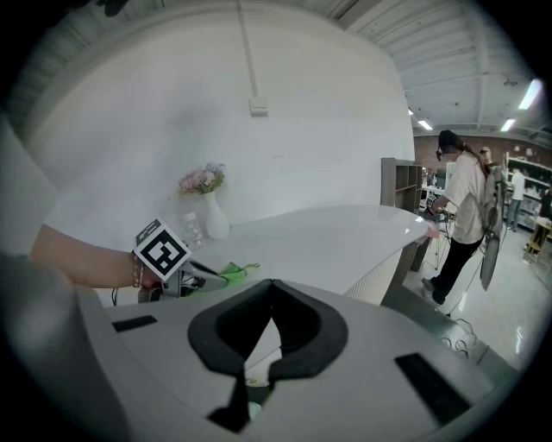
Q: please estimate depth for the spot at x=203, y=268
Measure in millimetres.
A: 262 millimetres
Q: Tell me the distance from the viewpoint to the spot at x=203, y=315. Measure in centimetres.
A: 5.5 centimetres
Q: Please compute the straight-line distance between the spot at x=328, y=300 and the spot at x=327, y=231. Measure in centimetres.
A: 42.6 centimetres
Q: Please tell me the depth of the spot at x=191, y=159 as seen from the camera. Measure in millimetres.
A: 516 millimetres
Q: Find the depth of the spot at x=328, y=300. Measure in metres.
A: 0.071 metres
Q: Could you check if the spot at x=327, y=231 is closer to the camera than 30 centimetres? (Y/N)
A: N
